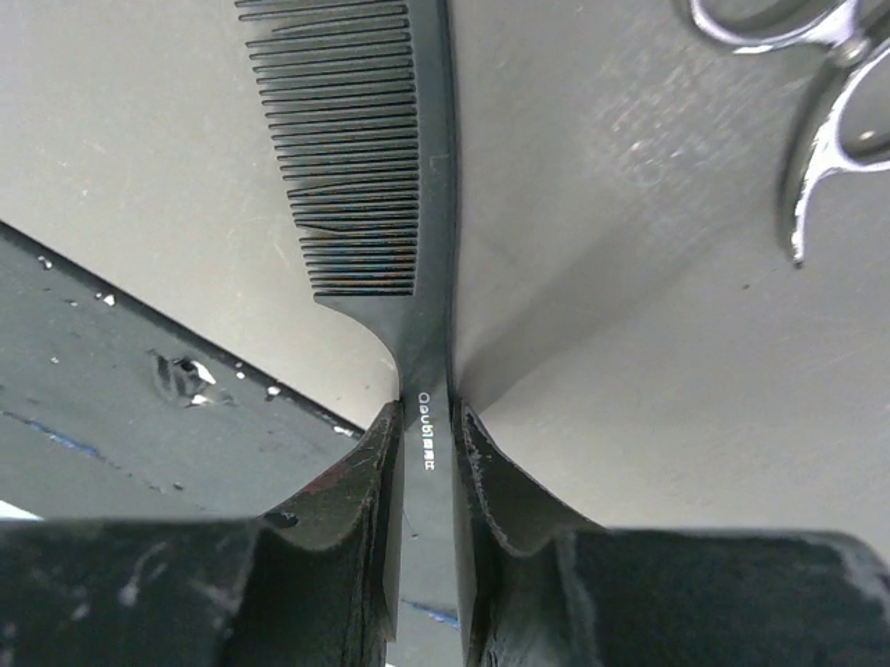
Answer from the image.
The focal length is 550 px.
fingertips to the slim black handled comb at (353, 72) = 86mm.
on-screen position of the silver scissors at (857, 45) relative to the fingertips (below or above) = Above.
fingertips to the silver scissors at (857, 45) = 115mm.
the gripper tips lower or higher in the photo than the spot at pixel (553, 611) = Higher.
